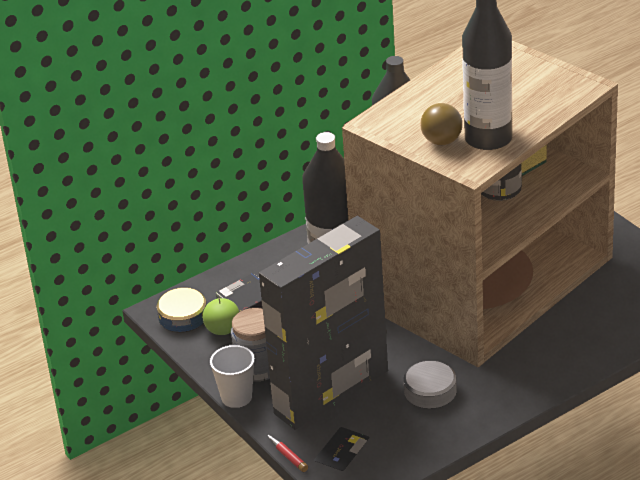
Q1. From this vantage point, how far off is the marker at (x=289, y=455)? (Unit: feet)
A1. 10.1

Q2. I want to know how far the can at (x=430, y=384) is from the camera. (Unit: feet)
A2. 10.4

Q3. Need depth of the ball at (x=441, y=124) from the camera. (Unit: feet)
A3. 10.1

